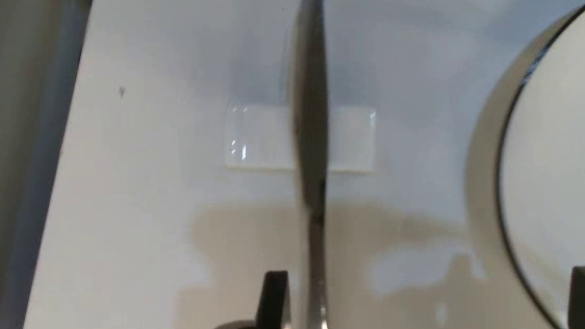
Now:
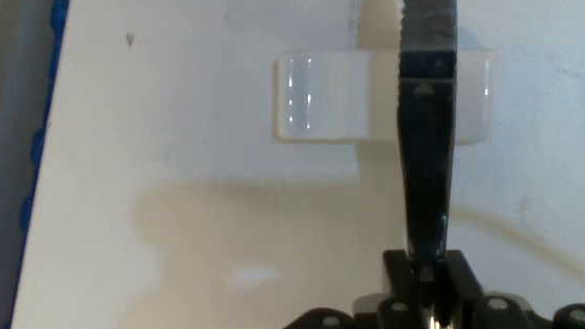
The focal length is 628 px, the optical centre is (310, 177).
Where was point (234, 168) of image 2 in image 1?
[193, 188]
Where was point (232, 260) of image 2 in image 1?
[190, 257]
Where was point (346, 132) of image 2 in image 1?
[273, 164]
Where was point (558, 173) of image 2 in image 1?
[426, 198]
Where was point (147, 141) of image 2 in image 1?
[131, 167]
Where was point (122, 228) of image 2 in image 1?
[111, 231]
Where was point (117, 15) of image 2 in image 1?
[112, 74]
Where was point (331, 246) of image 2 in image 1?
[262, 248]
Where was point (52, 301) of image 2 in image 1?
[59, 284]
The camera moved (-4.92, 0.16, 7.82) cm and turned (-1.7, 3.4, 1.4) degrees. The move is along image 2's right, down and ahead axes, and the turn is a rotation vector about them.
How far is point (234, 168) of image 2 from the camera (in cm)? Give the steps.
Match in image 1: (193, 188)
Lens distortion: small
Corrected for the turn = (193, 188) rotated by (1.7, -3.4, -1.4) degrees = (154, 173)
Disparity in x = 154 - 234 = -80 px
Pixels from centre = 154 - 310 = -156 px
Depth = (focal length * move right - pixels from centre * move ahead) / disparity = (628 * (-4.92) - (-156) * 7.82) / (-80) = (-3089.76 - (-1219.92)) / (-80) = -1869.84 / (-80) = 23.4 cm
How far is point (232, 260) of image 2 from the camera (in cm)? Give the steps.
Match in image 1: (190, 257)
Lens distortion: small
Corrected for the turn = (190, 257) rotated by (1.7, -3.4, -1.4) degrees = (153, 242)
Disparity in x = 153 - 232 = -79 px
Pixels from centre = 153 - 310 = -157 px
Depth = (focal length * move right - pixels from centre * move ahead) / disparity = (628 * (-4.92) - (-157) * 7.82) / (-79) = (-3089.76 - (-1227.74)) / (-79) = -1862.02 / (-79) = 23.6 cm
